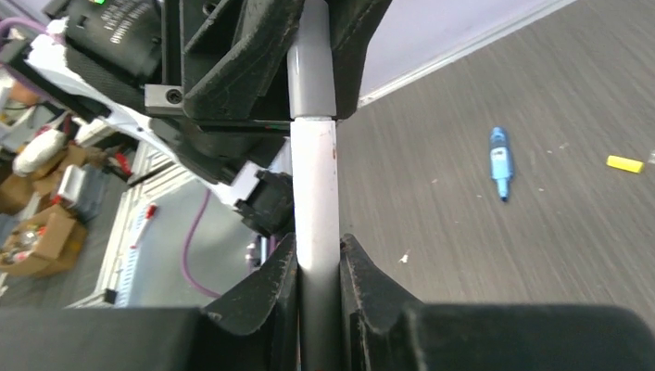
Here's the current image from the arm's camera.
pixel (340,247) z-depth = 12 centimeters
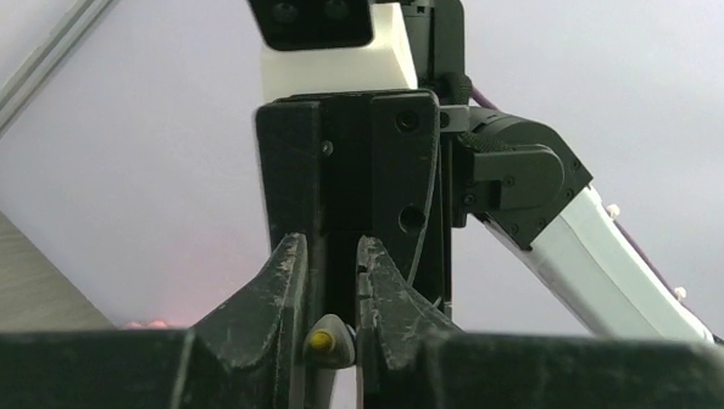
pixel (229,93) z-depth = 74 centimeters
